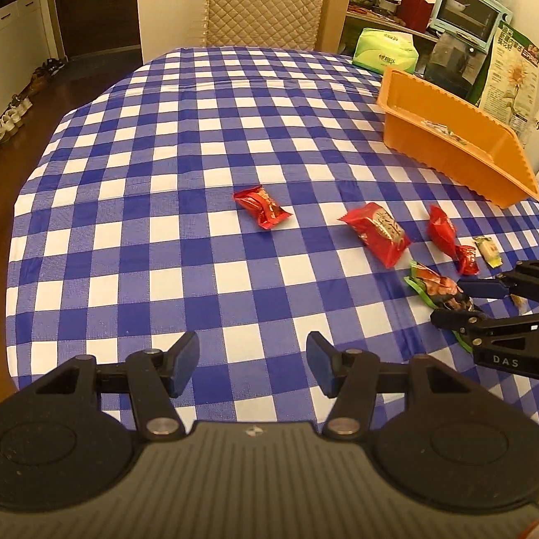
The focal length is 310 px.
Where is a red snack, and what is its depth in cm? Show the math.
Pixel: (256, 199)
Opposite edges: (245, 189), (278, 222)
Size in pixels = sqrt((278 - 245)**2 + (222 - 189)**2) = 47 px
Actual size ~ 4.4 cm
Depth = focal length * actual size / size in pixels = 310 * 4.4 / 47 = 29.0 cm
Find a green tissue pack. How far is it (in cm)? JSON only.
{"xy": [380, 49], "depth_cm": 48.3}
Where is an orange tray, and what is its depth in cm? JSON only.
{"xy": [412, 102], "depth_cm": 43.3}
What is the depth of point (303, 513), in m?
0.037
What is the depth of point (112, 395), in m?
0.191
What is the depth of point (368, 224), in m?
0.260
